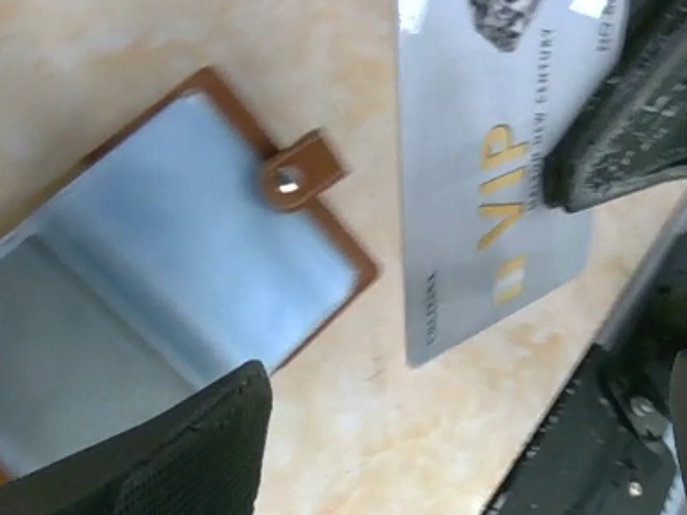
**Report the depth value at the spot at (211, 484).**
0.120 m

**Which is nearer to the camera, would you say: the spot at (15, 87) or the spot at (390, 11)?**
the spot at (15, 87)

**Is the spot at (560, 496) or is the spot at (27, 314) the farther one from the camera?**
the spot at (560, 496)

